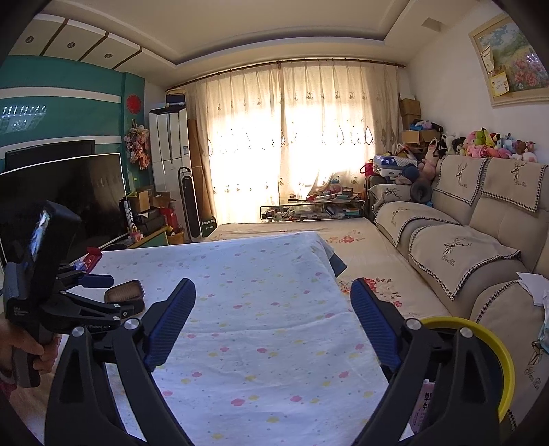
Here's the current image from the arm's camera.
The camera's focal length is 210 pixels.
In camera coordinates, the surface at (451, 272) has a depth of 0.70 m.
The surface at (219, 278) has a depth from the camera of 0.35 m.
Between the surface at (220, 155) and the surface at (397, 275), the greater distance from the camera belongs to the surface at (220, 155).
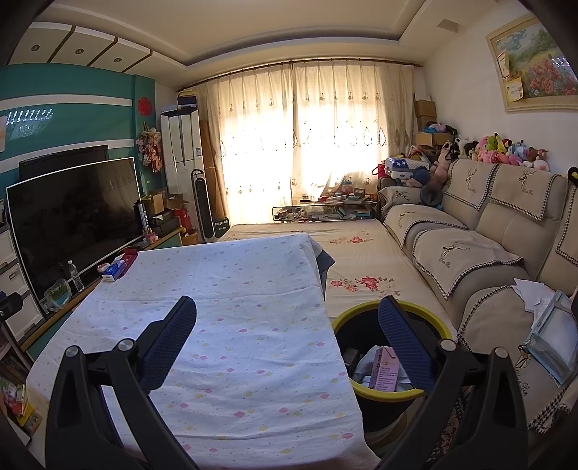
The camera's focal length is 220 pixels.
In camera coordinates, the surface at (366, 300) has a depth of 1.15 m.
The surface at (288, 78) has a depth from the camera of 2.41 m.
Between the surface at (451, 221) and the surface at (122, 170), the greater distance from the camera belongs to the surface at (122, 170).
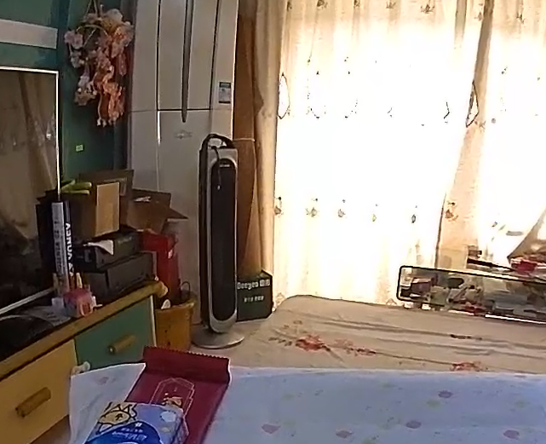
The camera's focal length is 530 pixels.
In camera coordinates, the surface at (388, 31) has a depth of 2.67 m.
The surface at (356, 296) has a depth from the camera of 2.84 m.
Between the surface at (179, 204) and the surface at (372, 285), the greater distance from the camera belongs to the surface at (372, 285).
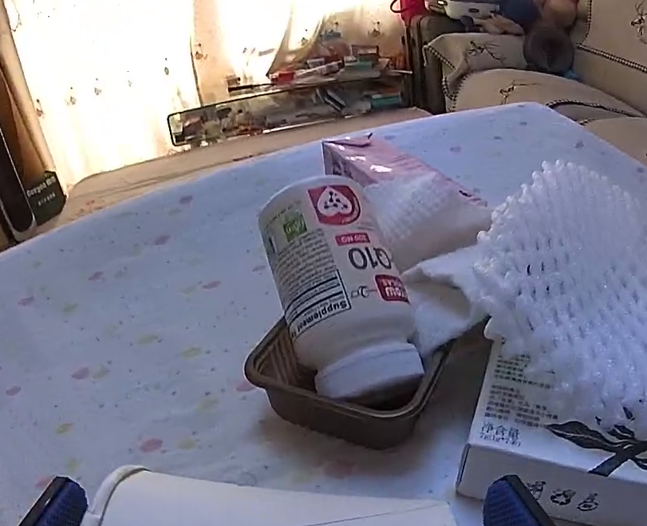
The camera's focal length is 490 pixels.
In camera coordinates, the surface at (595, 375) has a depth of 0.13 m.
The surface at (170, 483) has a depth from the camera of 0.11 m.
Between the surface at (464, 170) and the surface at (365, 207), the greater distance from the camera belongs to the surface at (464, 170).
